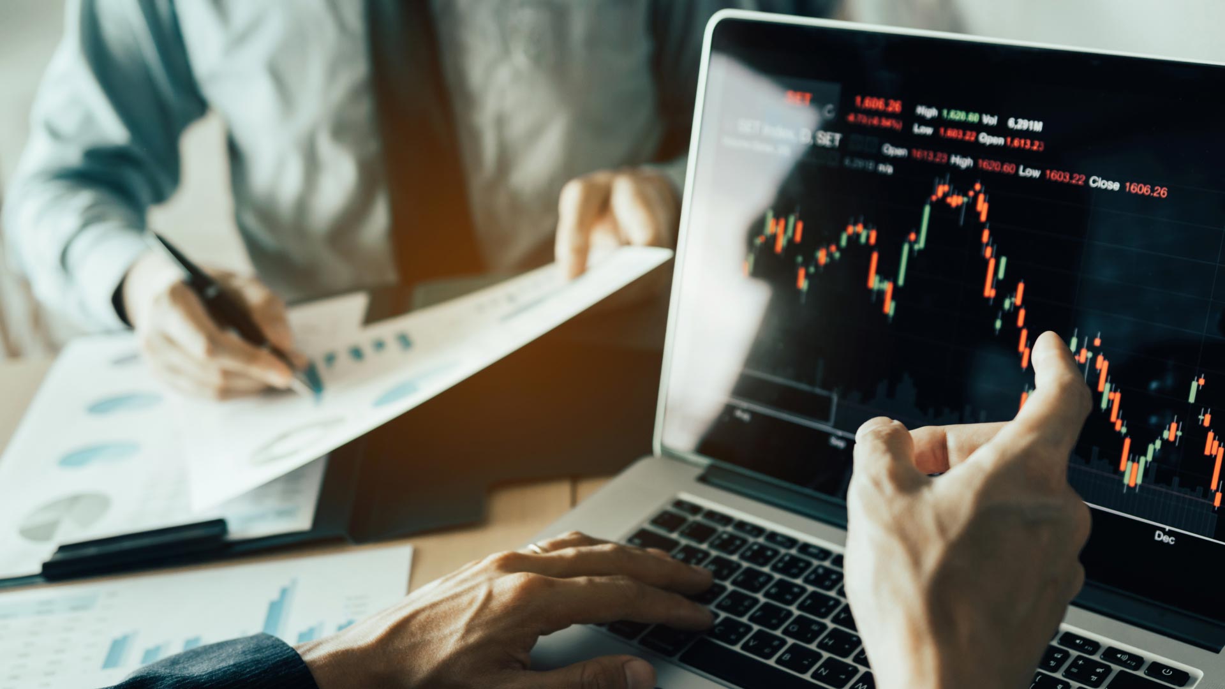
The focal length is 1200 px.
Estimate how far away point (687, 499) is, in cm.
56.7
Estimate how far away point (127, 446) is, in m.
0.652
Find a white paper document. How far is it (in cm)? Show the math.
Location: (386, 373)
Edges: (191, 465), (669, 251)
Apparent size = √((669 - 191)² + (465 - 251)²) = 524 px
Actual size ≈ 28.0 cm
Depth = focal length × actual size / apparent size = 1200 × 28.0 / 524 = 64.1 cm
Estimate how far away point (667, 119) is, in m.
0.959
